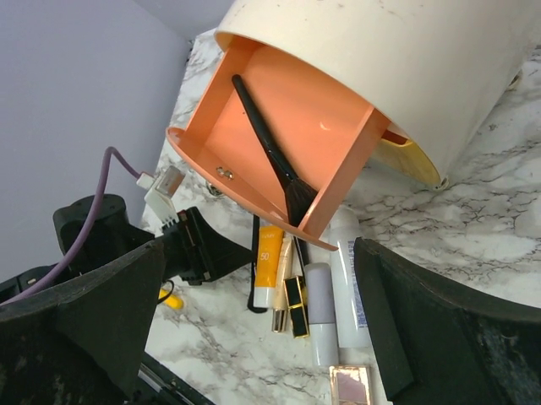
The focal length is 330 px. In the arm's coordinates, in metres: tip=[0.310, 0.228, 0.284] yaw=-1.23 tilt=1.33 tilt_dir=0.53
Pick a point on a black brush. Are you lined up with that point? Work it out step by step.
Black brush: pixel (299, 194)
Where the gripper would land if lowered vertically: (426, 299)
Error right in the image ~ -0.025 m
Error up in the image ~ 0.060 m
Image right, in the arm's axes = (cos(yaw), sin(yaw)) = (cos(-1.23), sin(-1.23)) = (0.334, -0.942)
Image up, in the arm's axes = (-sin(yaw), cos(yaw)) = (0.942, 0.334)
Move = error right * image right + error up * image up = -0.025 * (0.334, -0.942) + 0.060 * (0.942, 0.334) = (0.048, 0.044) m
Target = tip + move = (0.310, 0.228) + (0.048, 0.044) = (0.358, 0.272) m
Distance to move = sqrt(0.048**2 + 0.044**2) = 0.065 m
Lined up (within 0.02 m)? 0.065 >= 0.02, so no
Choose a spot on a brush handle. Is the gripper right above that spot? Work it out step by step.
Brush handle: pixel (284, 170)
Where the gripper would land if lowered vertically: (426, 299)
Error right in the image ~ -0.040 m
Error up in the image ~ 0.086 m
Image right, in the arm's axes = (cos(yaw), sin(yaw)) = (cos(-1.23), sin(-1.23)) = (0.334, -0.942)
Image up, in the arm's axes = (-sin(yaw), cos(yaw)) = (0.942, 0.334)
Move = error right * image right + error up * image up = -0.040 * (0.334, -0.942) + 0.086 * (0.942, 0.334) = (0.068, 0.066) m
Target = tip + move = (0.310, 0.228) + (0.068, 0.066) = (0.378, 0.294) m
Distance to move = sqrt(0.068**2 + 0.066**2) = 0.095 m
Lined up (within 0.02 m)? 0.095 >= 0.02, so no
